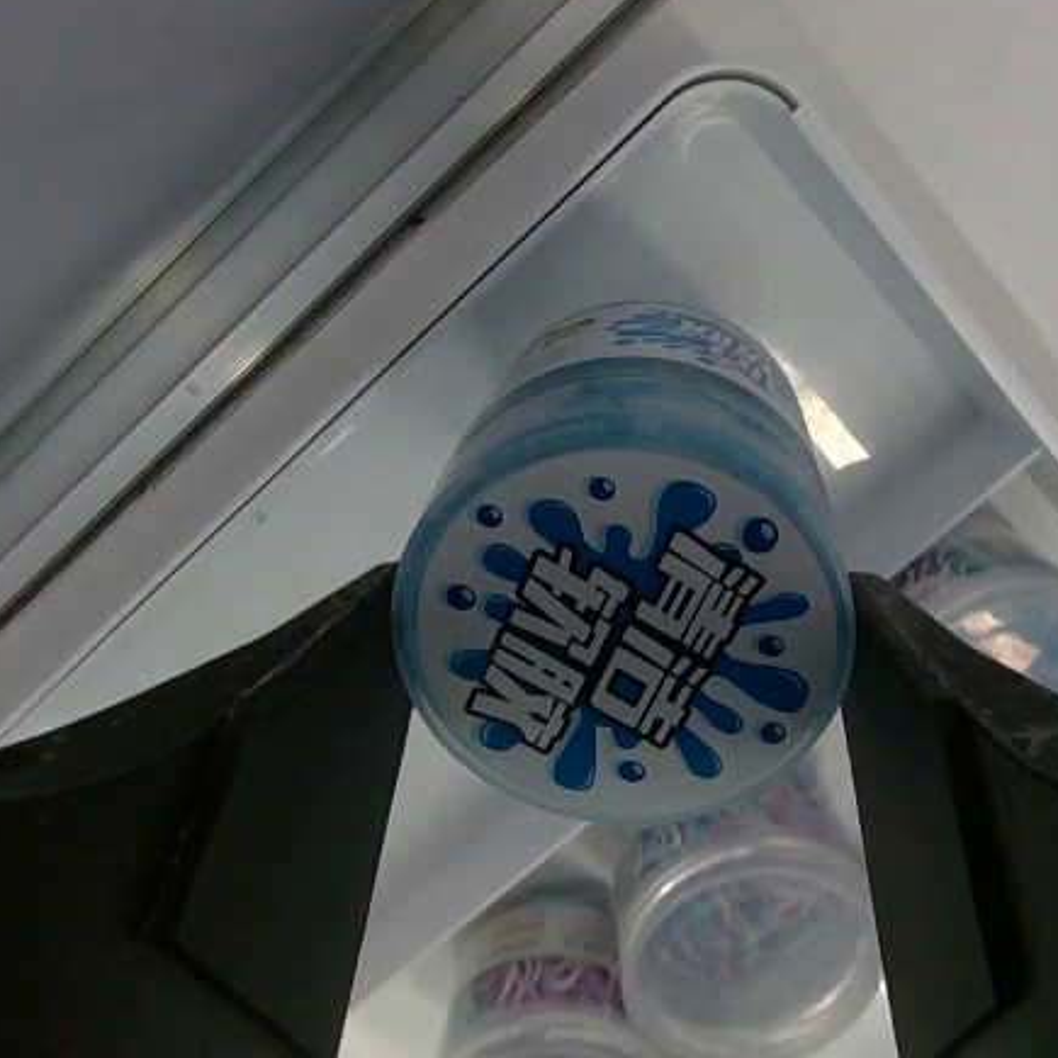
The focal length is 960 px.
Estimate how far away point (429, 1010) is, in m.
0.270
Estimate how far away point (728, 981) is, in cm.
22.6
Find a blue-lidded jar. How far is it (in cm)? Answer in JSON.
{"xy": [623, 609], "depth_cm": 12.6}
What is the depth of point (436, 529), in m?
0.124
